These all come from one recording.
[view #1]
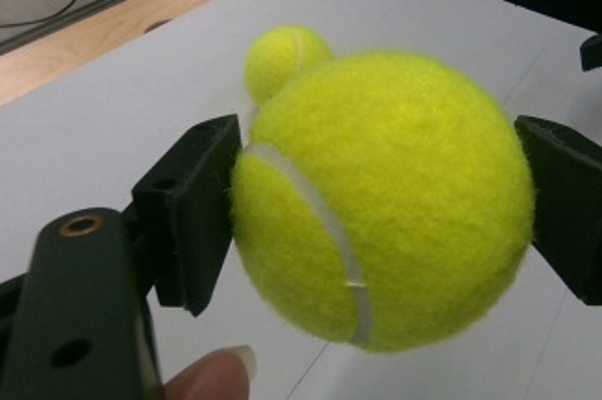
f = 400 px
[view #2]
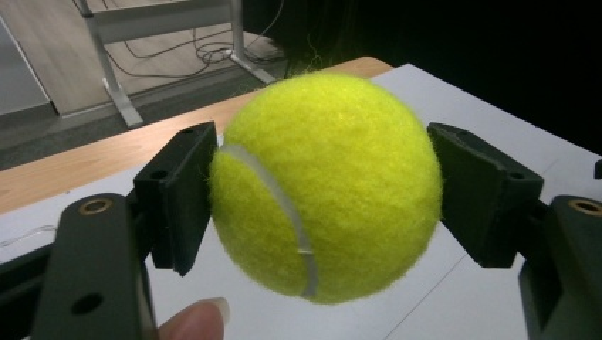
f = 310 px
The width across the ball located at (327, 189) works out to 67 millimetres.
